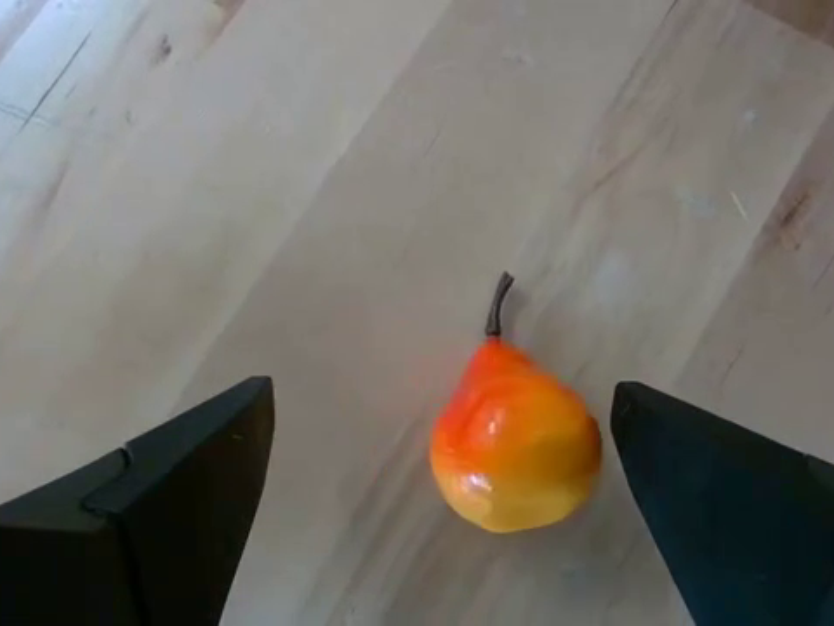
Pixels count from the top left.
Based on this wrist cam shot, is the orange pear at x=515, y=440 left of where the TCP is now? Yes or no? no
